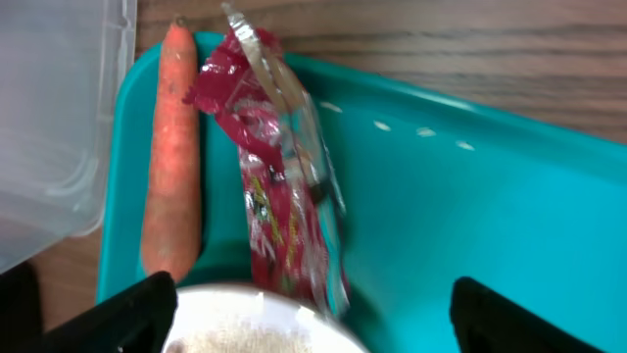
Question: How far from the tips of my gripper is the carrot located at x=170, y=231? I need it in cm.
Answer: about 9.0 cm

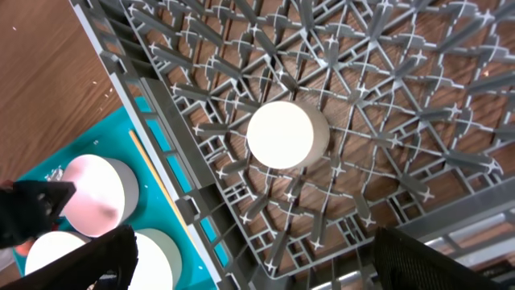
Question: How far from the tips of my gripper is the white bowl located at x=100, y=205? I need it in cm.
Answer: about 36.4 cm

